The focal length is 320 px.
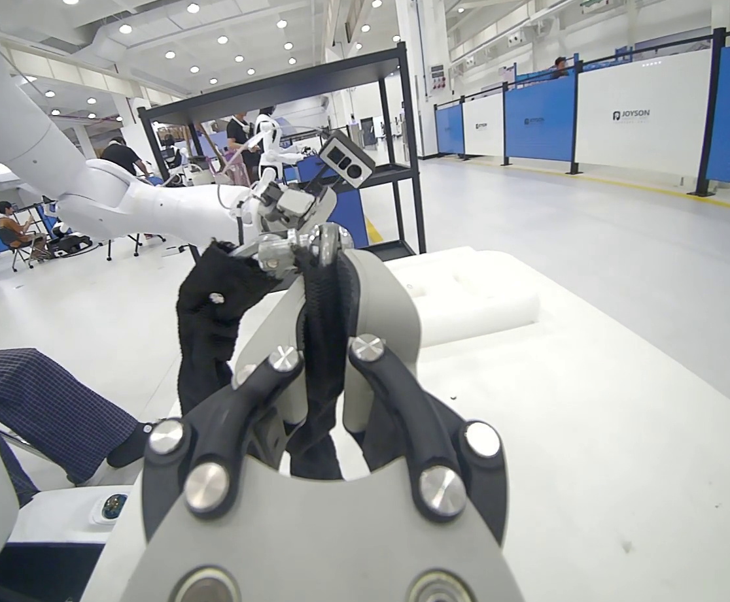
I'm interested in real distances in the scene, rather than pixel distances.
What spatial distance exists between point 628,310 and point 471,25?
18.932 feet

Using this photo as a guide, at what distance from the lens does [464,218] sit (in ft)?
8.692

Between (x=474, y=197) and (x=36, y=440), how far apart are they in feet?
11.205

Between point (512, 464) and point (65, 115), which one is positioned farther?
point (65, 115)

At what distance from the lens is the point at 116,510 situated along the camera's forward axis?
0.507 meters

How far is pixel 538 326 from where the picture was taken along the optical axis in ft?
1.440

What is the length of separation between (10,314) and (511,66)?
6.436 m

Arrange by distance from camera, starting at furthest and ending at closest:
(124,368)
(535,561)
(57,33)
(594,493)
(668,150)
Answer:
1. (57,33)
2. (668,150)
3. (124,368)
4. (594,493)
5. (535,561)

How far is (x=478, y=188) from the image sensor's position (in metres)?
3.432

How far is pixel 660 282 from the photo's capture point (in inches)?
58.97

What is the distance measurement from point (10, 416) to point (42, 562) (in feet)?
1.362

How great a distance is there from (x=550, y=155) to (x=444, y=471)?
4311mm

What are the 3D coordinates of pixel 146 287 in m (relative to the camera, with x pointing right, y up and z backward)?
(-1.685, 0.097, -2.240)

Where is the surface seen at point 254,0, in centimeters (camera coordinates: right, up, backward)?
(-158.8, 433.4, -387.8)

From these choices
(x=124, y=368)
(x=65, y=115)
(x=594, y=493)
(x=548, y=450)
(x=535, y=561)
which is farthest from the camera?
(x=65, y=115)

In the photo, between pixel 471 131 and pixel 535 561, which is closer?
pixel 535 561

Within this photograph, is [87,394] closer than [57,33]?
Yes

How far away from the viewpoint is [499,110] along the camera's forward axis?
3.910 metres

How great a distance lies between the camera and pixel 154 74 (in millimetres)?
4489

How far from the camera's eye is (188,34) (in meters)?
4.021

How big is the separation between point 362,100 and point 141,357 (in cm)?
449.5

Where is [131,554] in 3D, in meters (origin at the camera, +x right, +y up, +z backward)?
(-0.200, -0.220, -0.253)

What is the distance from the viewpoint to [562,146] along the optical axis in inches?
130.40
